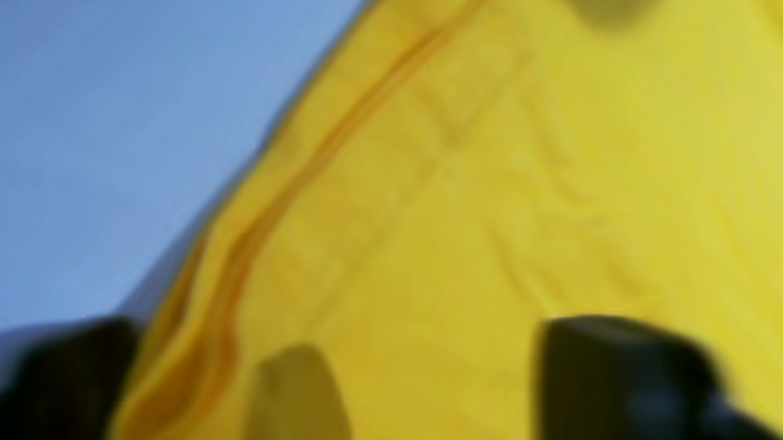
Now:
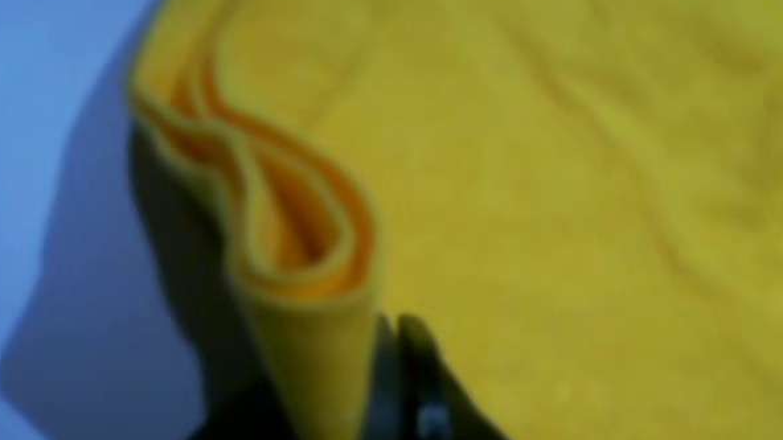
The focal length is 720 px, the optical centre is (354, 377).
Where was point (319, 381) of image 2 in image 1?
moved
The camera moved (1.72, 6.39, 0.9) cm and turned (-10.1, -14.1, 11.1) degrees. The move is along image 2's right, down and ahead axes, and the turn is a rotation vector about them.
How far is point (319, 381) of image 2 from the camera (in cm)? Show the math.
In image 1: it moved, so can't triangulate
Estimated depth ≈ 9.3 cm
